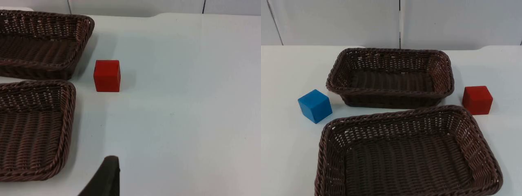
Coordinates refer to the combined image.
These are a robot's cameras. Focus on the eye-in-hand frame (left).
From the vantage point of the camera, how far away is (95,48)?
63.1 cm

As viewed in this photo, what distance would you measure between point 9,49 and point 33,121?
0.249 meters

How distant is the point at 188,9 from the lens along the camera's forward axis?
0.710 meters

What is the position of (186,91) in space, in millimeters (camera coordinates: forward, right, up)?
(521, 119, 27)

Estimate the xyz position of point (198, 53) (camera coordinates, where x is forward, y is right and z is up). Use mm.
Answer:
(600, 163, 124)

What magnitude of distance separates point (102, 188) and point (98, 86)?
0.447 metres

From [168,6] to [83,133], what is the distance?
0.457 metres

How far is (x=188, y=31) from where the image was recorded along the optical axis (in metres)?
0.660

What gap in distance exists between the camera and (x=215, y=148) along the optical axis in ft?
1.421

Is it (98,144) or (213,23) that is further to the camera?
(213,23)

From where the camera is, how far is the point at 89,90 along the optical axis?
1.766 feet

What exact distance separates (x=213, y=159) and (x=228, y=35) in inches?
14.28

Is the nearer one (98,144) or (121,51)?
(98,144)

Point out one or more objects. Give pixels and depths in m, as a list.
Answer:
- red cube (106,75): 0.496 m

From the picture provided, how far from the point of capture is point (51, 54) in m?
0.597

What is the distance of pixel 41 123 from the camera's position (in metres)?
0.471

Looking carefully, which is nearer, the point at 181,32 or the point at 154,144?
the point at 154,144

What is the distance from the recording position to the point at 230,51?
0.599 metres
